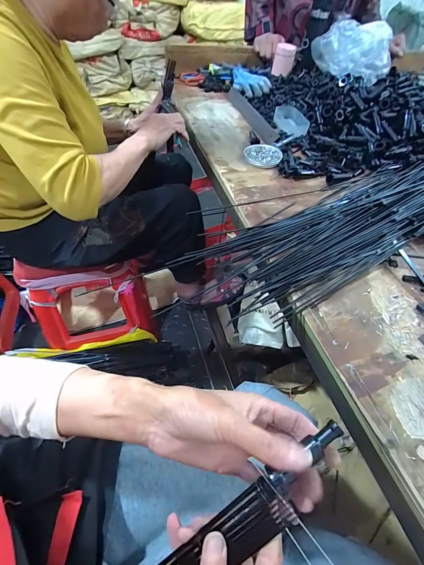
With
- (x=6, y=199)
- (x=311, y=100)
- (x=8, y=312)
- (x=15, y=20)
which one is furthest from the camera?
(x=8, y=312)

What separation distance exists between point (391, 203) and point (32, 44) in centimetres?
66.8

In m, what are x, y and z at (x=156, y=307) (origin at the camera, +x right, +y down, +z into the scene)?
(-0.243, 0.110, 1.279)

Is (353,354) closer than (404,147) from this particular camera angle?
Yes

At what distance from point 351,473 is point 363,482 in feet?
0.123

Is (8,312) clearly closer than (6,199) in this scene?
No

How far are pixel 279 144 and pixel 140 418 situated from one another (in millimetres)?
683

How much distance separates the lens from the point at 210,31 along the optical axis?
5.430 feet

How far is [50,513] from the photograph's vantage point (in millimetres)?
314

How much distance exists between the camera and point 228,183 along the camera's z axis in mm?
623

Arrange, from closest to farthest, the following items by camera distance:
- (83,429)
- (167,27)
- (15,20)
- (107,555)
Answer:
(83,429), (107,555), (15,20), (167,27)

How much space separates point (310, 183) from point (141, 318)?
771 mm

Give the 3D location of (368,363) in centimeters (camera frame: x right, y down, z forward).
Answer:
(20.6, 10.6, 38.3)

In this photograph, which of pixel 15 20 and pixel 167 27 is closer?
pixel 15 20

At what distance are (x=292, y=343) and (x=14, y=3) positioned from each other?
911 mm

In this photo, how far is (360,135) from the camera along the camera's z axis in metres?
0.712

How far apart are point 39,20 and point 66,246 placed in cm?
41.3

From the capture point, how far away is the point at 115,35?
1.640 meters

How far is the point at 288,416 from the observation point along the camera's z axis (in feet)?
0.840

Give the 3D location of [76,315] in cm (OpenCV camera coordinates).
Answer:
(-55.8, 13.7, 120.2)

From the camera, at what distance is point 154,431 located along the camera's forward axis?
0.772 feet

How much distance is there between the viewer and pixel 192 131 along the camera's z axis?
2.518 feet

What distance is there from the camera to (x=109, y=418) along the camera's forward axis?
256 mm
